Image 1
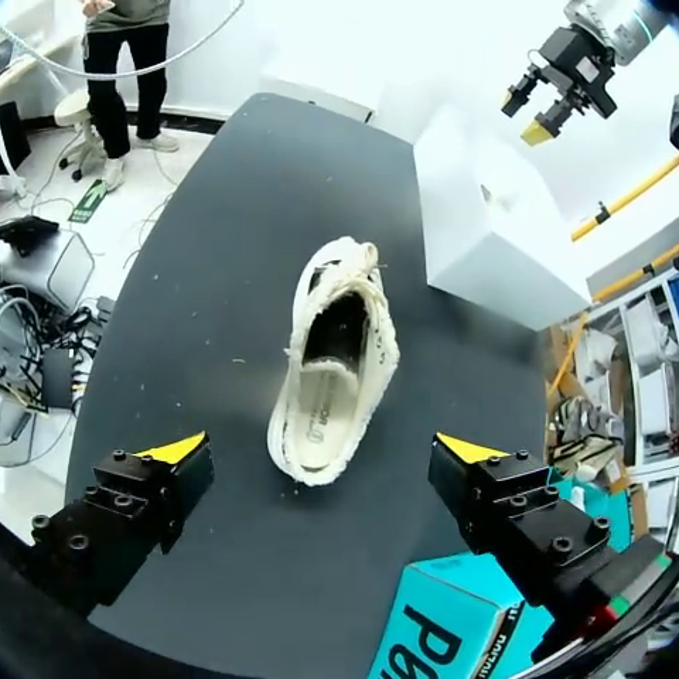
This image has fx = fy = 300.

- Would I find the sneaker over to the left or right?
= left
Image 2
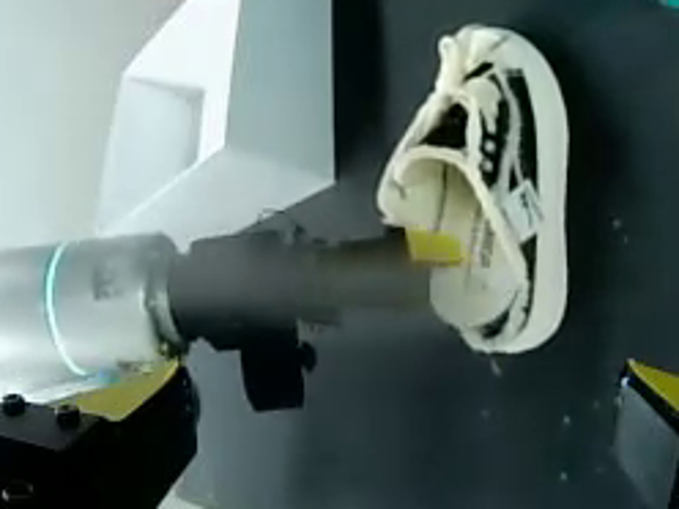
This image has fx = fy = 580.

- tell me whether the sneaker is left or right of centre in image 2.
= right
